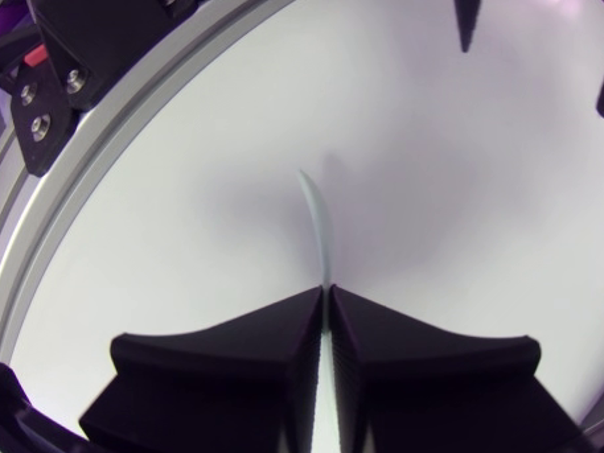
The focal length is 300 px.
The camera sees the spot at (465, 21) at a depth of 7.3 cm.
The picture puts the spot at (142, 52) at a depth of 10.6 cm.
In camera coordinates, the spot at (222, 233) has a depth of 13.6 cm.
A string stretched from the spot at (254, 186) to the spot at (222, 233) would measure 2.6 cm.
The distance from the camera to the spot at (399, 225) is 13.3 cm.
